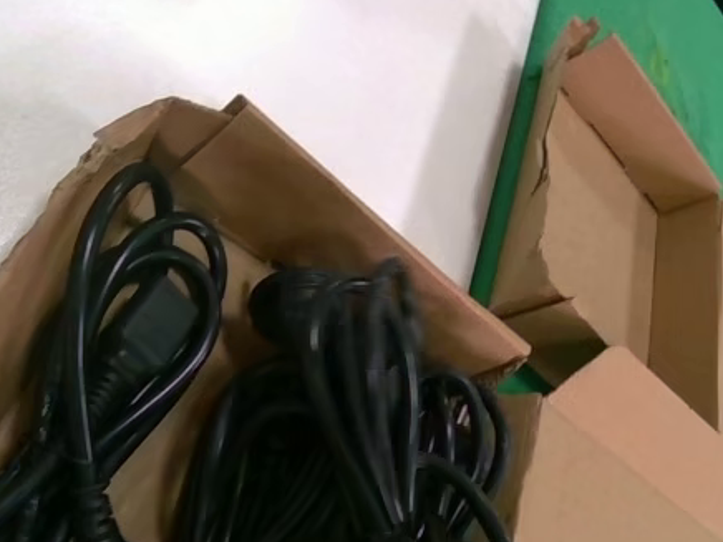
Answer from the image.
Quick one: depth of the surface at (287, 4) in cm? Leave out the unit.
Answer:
34.5
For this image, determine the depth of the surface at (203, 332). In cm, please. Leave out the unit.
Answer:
22.4
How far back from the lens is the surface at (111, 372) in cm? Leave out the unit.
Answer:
19.7
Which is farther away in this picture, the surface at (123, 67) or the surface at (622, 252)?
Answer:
surface at (622, 252)
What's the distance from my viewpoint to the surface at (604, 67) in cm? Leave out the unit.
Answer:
48.3
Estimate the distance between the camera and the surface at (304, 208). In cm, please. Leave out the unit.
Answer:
25.2
